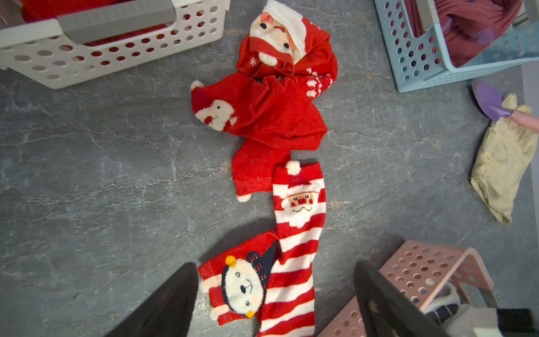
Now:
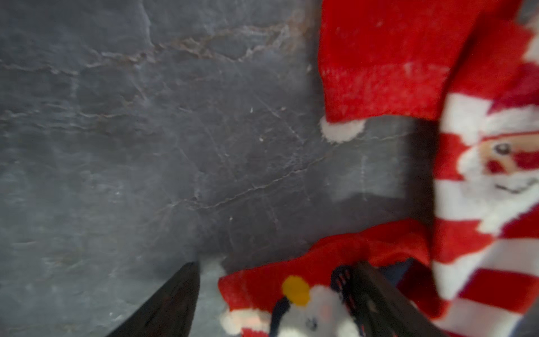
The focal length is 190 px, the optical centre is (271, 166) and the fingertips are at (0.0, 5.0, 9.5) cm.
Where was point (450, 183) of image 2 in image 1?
[279, 211]
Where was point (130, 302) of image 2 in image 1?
[150, 291]
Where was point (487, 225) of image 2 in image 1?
[291, 223]
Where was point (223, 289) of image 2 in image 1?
[200, 270]
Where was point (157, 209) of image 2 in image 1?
[171, 238]
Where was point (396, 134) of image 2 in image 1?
[264, 197]
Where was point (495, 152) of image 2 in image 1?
[293, 199]
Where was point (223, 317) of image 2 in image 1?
[200, 284]
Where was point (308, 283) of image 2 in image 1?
[235, 257]
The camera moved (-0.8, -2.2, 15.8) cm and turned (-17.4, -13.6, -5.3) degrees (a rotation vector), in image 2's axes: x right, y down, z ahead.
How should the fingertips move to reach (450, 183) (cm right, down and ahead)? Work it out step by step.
Same point in image 1: (279, 211)
Lens distortion: small
Corrected for the turn = (279, 211) rotated by (17.4, 13.6, 5.3) degrees = (323, 156)
Disparity in x = 323 − 450 = -127 px
Pixels from centre = 323 − 271 = 52 px
Depth = (focal length × move right − pixels from centre × move ahead) ÷ disparity = (190 × (-0.8) − 52 × 15.8) ÷ (-127) = (-152 − 821.6) ÷ (-127) = -973.6 ÷ (-127) = 7.7 cm
Right of the camera = (x − centre x) × depth ÷ focal length = (450 − 271) × 7.7 ÷ 190 = 7.3 cm
Down from the camera = (y − centre y) × depth ÷ focal length = (183 − 166) × 7.7 ÷ 190 = 0.7 cm
Offset = (right, down, depth) − fingertips = (7.3, 0.7, 7.7) − (0.0, 5.0, 9.5) = (7.3, -4.3, -1.8) cm
Between the fingers? no
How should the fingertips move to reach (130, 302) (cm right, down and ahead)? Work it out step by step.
Same point in image 1: (150, 291)
Lens distortion: small
Corrected for the turn = (150, 291) rotated by (17.4, 13.6, 5.3) degrees = (210, 205)
Disparity in y = 205 − 302 = -97 px
Pixels from centre = 205 − 166 = 39 px
Depth = (focal length × move down − pixels from centre × move ahead) ÷ disparity = (190 × (-2.2) − 39 × 15.8) ÷ (-97) = (-418 − 616.2) ÷ (-97) = -1034.2 ÷ (-97) = 10.7 cm
Right of the camera ≈ -8.0 cm
Down from the camera ≈ 7.2 cm
Offset = (right, down, depth) − fingertips = (-8.0, 7.2, 10.7) − (0.0, 5.0, 9.5) = (-8.0, 2.2, 1.2) cm
Between the fingers? no
